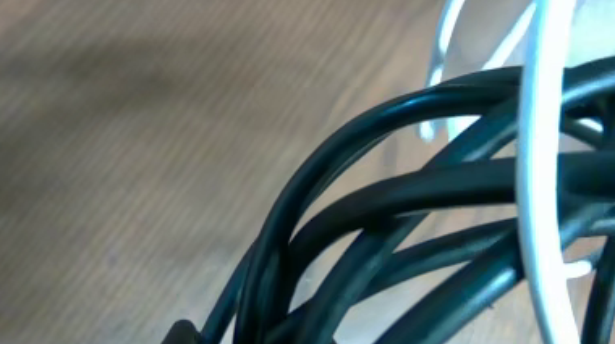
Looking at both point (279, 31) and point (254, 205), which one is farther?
point (279, 31)

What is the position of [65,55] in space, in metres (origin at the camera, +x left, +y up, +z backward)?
(0.119, 0.057, -0.248)

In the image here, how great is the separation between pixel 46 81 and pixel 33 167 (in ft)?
0.14

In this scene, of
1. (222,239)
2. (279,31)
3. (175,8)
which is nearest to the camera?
(222,239)

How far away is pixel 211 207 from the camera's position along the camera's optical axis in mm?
255

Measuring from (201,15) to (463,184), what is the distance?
0.24m

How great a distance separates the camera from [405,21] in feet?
1.11

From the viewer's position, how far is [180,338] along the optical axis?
76mm

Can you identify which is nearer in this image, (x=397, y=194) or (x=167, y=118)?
(x=397, y=194)

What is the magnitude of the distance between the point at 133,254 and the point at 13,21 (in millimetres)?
128

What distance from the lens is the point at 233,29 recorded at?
11.35 inches

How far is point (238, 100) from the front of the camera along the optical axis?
277 millimetres

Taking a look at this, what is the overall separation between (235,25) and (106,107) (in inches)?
3.44

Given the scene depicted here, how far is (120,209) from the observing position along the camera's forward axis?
0.24 m

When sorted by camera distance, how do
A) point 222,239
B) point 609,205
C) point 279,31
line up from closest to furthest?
point 609,205
point 222,239
point 279,31

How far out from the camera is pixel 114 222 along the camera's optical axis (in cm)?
23.5

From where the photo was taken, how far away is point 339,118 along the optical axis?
0.30m

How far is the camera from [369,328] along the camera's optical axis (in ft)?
0.87

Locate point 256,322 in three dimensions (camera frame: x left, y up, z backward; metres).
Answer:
(0.008, -0.024, -0.083)

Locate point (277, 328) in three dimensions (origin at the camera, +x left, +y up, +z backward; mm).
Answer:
(5, -25, -83)

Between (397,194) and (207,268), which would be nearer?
(397,194)

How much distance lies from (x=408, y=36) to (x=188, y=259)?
0.643 feet
